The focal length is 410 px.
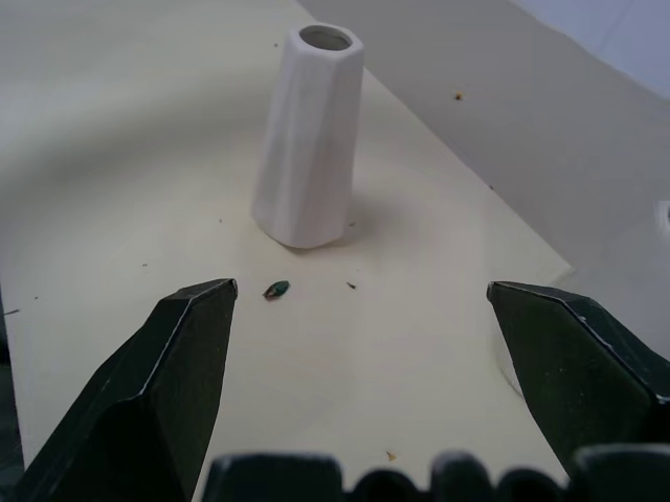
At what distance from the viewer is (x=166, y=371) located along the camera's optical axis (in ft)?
0.206

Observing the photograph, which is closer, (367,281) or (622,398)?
(622,398)

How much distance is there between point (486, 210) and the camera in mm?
405

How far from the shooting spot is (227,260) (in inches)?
12.22

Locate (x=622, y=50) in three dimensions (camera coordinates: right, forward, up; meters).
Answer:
(0.427, 0.598, 0.292)

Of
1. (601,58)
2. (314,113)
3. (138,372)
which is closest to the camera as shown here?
(138,372)

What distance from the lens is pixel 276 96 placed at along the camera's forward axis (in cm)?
24.8

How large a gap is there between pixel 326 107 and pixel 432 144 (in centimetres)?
24.2

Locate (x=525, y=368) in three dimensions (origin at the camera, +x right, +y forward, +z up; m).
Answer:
(0.042, 0.089, -0.026)

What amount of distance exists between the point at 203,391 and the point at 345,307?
0.751ft

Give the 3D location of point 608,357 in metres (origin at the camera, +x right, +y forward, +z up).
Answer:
(0.044, 0.065, -0.017)

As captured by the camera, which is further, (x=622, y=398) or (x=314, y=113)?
(x=314, y=113)

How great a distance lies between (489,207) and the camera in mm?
408

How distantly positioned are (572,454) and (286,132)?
22.4 centimetres

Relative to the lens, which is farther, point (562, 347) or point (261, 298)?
point (261, 298)

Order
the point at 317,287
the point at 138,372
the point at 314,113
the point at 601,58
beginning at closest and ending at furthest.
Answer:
the point at 138,372 < the point at 314,113 < the point at 317,287 < the point at 601,58

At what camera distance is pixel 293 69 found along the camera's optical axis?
229 mm

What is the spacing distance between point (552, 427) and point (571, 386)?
0.036ft

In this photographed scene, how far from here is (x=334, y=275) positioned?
0.320 m

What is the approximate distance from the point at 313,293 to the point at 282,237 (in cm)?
4.7

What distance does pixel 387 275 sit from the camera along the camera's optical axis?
0.330m

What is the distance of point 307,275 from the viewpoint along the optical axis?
31.6cm
